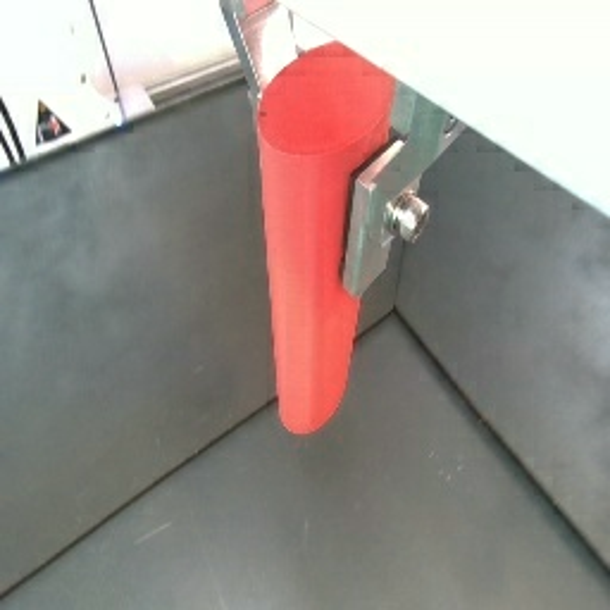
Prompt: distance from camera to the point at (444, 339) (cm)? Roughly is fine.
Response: 37 cm

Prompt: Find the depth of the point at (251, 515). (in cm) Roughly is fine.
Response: 31 cm

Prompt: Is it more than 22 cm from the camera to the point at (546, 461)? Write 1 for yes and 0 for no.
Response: 1

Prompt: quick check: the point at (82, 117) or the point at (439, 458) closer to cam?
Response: the point at (439, 458)

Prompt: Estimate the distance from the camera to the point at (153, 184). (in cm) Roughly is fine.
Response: 30 cm

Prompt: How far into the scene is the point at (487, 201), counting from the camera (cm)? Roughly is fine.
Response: 36 cm

